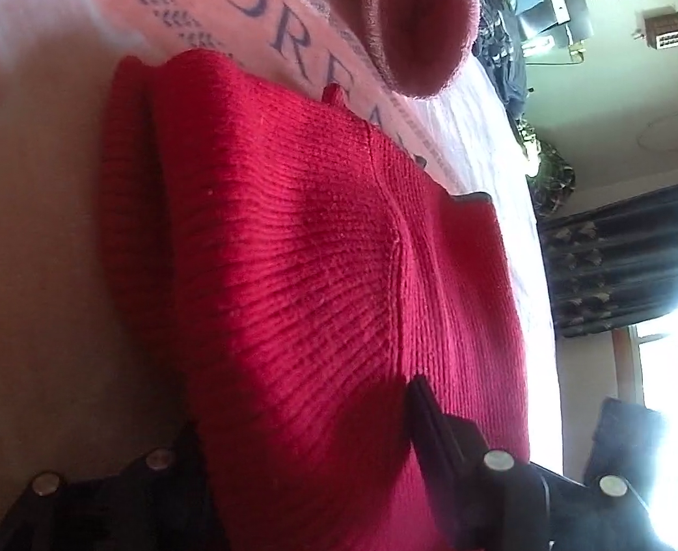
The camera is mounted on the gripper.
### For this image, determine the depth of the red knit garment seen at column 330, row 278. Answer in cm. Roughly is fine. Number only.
11

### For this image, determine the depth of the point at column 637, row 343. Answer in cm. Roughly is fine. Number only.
223

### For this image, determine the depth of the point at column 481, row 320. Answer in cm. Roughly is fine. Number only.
21

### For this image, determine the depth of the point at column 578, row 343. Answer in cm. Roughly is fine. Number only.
245

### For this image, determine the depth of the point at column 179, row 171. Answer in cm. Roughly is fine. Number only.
8

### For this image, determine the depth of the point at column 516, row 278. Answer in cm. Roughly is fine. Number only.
57

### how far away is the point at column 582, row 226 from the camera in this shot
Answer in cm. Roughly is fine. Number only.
262

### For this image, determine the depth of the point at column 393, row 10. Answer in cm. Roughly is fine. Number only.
23

